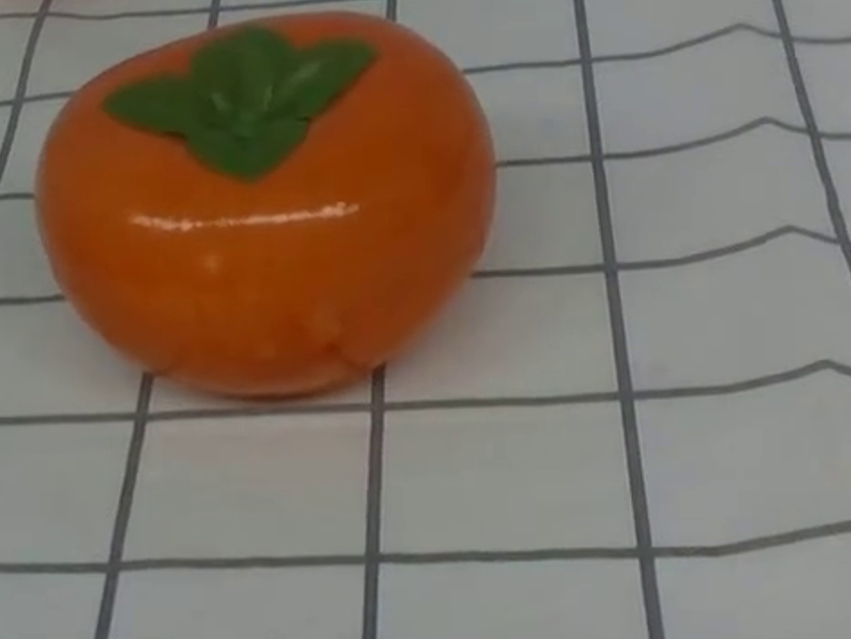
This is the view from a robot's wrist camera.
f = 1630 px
The persimmon located at x=267, y=162 is roughly 84 millimetres across.
Relative to the camera, the persimmon located at x=267, y=162 sits at a depth of 286 millimetres.
